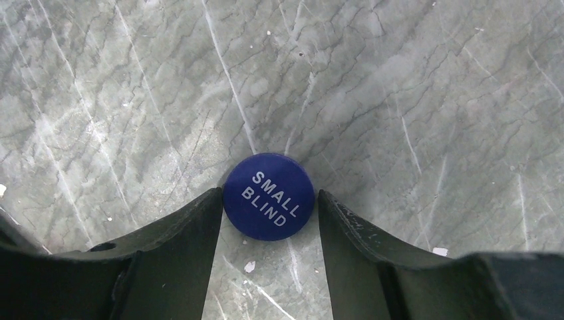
> At what distance from the camera does the spot at pixel (175,270) appear? (in inches) Digits only.
3.3
> what is distance of the spot at pixel (16,43) to the camera
(in inches) Digits only.
5.4
> Let me know the depth of the spot at pixel (420,54). (in inches) Digits only.
5.4
> Say whether the spot at pixel (441,225) is located less than 10 inches from the camera that shot this. Answer yes or no.
yes
> Give an estimate of the distance between the spot at pixel (16,43) and the spot at pixel (420,54). (in inches) Digits only.
7.7
> how far away is the spot at pixel (68,148) from the camera in this shot
(in inches) Digits only.
5.9
> What's the range from the camera to the spot at pixel (431,112)? (in inches) Digits only.
5.6
> Next, the distance between the spot at pixel (289,251) and the spot at pixel (175,270). (in inches) Digits only.
3.4
